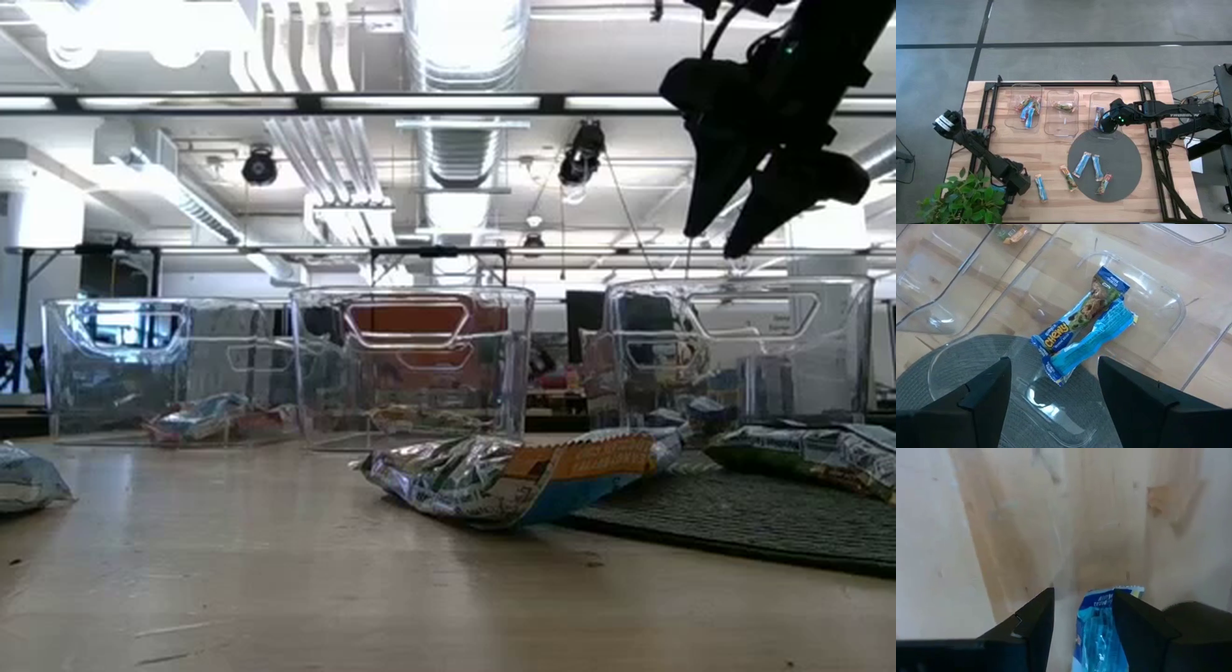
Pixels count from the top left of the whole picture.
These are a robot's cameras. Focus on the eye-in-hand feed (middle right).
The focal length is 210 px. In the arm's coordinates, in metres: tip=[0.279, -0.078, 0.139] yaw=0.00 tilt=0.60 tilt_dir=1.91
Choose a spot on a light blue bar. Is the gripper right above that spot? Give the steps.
Light blue bar: pixel (1092, 340)
Where the gripper would land: (1076, 372)
Error right in the image ~ 0.020 m
Error up in the image ~ 0.034 m
Image right, in the arm's axes = (cos(yaw), sin(yaw)) = (cos(0.00), sin(0.00)) = (1.000, 0.000)
Image up, in the arm's axes = (-sin(yaw), cos(yaw)) = (0.000, 1.000)
Move = error right * image right + error up * image up = 0.020 * (1.000, 0.000) + 0.034 * (0.000, 1.000) = (0.020, 0.034) m
Target = tip + move = (0.279, -0.078) + (0.020, 0.034) = (0.299, -0.044) m
Length of the move = sqrt(0.020**2 + 0.034**2) = 0.039 m
Lined up (within 0.02 m)? 0.039 >= 0.02, so no
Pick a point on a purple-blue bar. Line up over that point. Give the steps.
Purple-blue bar: pixel (1082, 315)
Where the gripper would land: (1076, 372)
Error right in the image ~ 0.010 m
Error up in the image ~ 0.066 m
Image right, in the arm's axes = (cos(yaw), sin(yaw)) = (cos(0.00), sin(0.00)) = (1.000, 0.000)
Image up, in the arm's axes = (-sin(yaw), cos(yaw)) = (0.000, 1.000)
Move = error right * image right + error up * image up = 0.010 * (1.000, 0.000) + 0.066 * (0.000, 1.000) = (0.010, 0.066) m
Target = tip + move = (0.279, -0.078) + (0.010, 0.066) = (0.289, -0.012) m
Length of the move = sqrt(0.010**2 + 0.066**2) = 0.067 m
Lined up before moving (within 0.02 m)? 0.067 >= 0.02, so no
